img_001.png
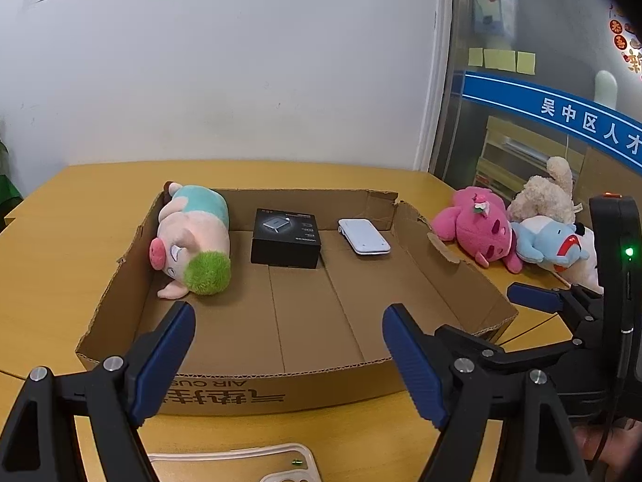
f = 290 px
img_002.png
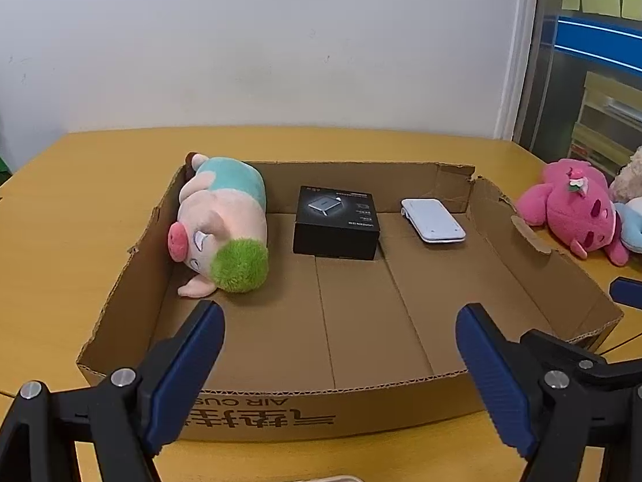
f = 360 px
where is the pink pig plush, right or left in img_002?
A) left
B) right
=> B)
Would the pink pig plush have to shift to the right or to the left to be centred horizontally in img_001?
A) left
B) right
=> A)
